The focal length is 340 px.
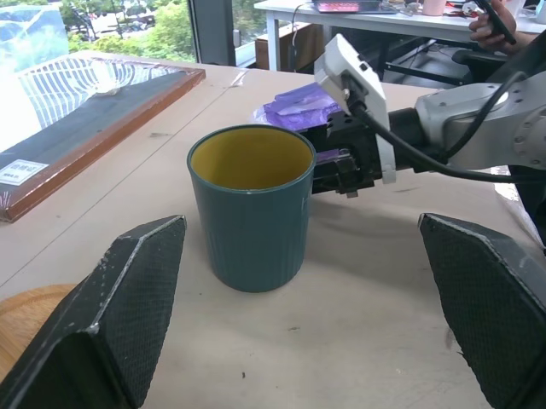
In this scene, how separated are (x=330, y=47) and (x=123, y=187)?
0.784 feet

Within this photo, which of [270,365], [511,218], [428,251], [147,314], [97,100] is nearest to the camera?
[147,314]

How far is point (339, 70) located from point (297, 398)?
18.5 cm

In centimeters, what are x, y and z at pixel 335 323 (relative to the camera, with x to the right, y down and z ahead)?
(4.0, 7.4, 21.2)

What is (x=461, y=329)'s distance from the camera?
0.078m

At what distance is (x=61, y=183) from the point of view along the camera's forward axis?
34.1 centimetres

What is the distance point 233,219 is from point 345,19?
1064 millimetres

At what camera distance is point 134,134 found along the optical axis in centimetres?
42.5

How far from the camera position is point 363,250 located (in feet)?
0.841

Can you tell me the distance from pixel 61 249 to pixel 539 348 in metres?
0.303

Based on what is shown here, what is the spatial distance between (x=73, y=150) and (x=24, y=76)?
0.290 meters

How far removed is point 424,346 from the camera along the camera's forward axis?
0.199m

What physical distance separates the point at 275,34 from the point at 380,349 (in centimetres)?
119.2

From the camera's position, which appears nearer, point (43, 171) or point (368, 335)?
point (368, 335)

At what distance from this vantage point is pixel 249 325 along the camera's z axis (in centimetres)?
21.2

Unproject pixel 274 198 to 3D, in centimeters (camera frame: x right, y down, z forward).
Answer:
(0.1, -0.5, 19.0)

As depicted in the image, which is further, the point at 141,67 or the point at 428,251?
the point at 141,67

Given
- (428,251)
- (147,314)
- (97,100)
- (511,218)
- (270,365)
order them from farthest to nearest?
(97,100)
(511,218)
(270,365)
(428,251)
(147,314)

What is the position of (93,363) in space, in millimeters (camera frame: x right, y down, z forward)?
(-32, 28, 59)

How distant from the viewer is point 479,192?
31.2cm

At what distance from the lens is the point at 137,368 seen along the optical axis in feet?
0.226

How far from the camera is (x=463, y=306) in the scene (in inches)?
3.04

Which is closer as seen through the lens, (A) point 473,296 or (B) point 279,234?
(A) point 473,296
